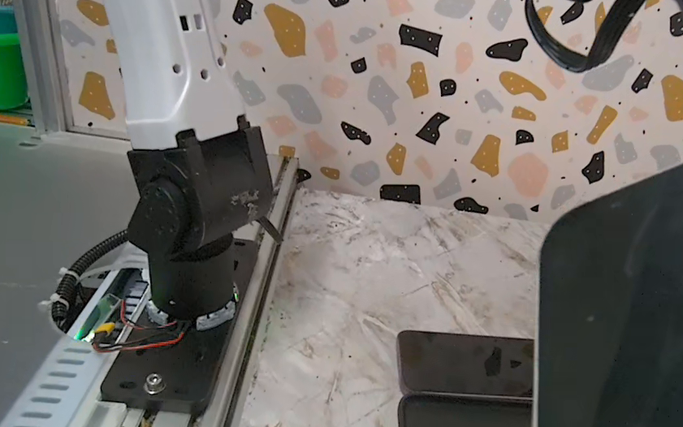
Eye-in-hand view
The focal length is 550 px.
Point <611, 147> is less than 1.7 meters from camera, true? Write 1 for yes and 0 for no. 1
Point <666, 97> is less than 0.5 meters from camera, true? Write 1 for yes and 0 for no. 0
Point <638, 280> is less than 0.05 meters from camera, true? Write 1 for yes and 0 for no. 0
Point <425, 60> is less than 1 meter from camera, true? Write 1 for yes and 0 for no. 1
